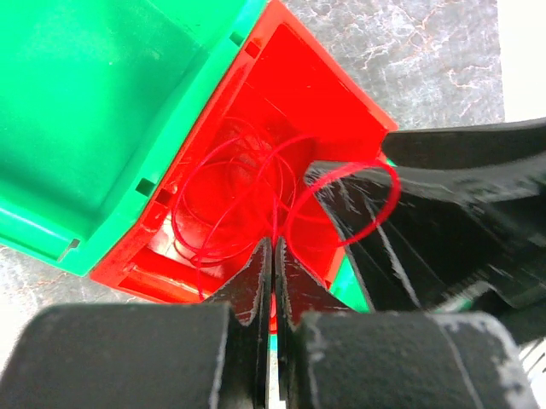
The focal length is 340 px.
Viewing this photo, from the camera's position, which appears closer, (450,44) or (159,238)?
(159,238)

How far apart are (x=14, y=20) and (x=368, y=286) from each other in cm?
23.1

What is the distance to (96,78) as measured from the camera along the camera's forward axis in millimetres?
204

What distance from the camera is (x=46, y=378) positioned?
0.098ft

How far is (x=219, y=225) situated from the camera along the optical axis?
25.0 centimetres

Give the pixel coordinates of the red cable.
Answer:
(397, 187)

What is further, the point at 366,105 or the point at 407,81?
the point at 407,81

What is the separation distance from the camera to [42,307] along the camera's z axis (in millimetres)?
198

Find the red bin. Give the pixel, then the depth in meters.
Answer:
(341,94), 0.213 meters

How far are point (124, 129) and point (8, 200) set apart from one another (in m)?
0.08

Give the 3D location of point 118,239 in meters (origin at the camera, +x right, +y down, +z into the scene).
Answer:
(-0.076, 0.016, 0.158)

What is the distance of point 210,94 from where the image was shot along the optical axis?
164 millimetres

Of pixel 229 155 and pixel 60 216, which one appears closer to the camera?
pixel 60 216

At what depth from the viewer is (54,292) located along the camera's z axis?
0.20 meters

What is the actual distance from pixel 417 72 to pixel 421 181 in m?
0.31

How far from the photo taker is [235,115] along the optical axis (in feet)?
0.82

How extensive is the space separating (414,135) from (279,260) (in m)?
0.11

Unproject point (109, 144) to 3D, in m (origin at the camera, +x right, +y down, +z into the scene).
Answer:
(-0.107, -0.039, 0.211)

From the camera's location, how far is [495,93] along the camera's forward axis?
1.466 feet
